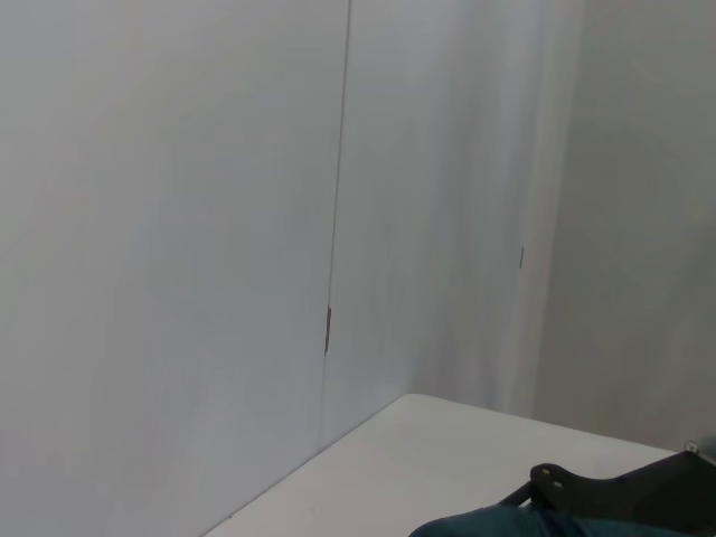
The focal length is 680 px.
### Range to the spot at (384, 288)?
That's 0.729 m.

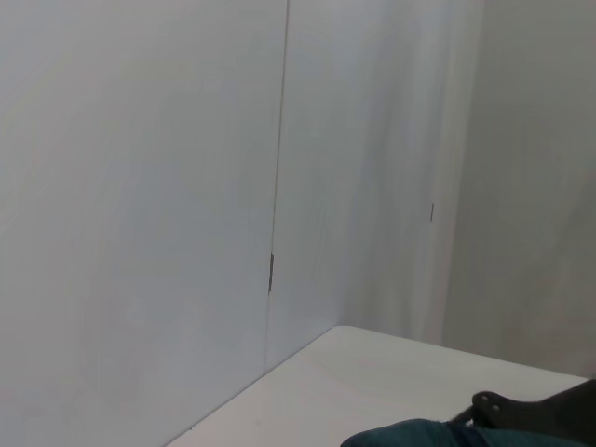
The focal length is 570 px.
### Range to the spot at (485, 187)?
That's 1.553 m.

